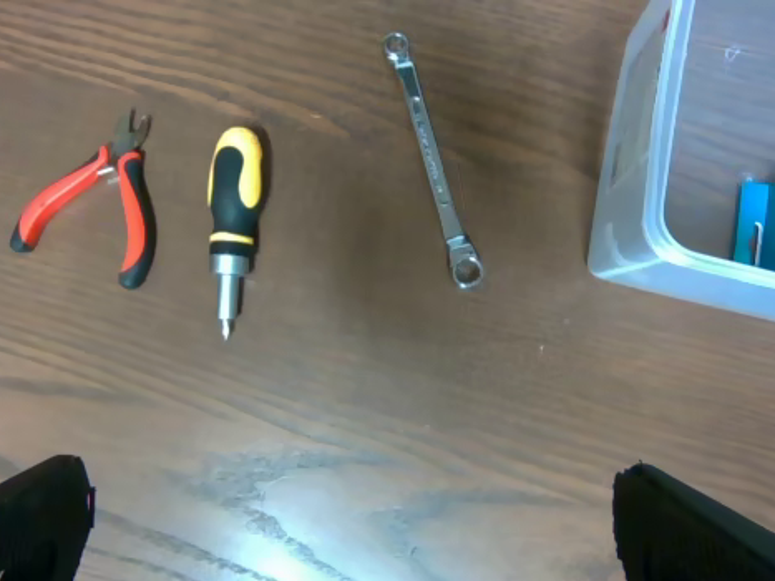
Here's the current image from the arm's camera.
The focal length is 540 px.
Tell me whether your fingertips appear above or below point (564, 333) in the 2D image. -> below
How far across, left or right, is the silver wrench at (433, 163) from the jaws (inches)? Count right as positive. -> +2
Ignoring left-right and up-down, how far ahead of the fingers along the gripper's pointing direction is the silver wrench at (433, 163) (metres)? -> 0.25
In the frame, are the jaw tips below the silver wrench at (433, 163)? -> yes
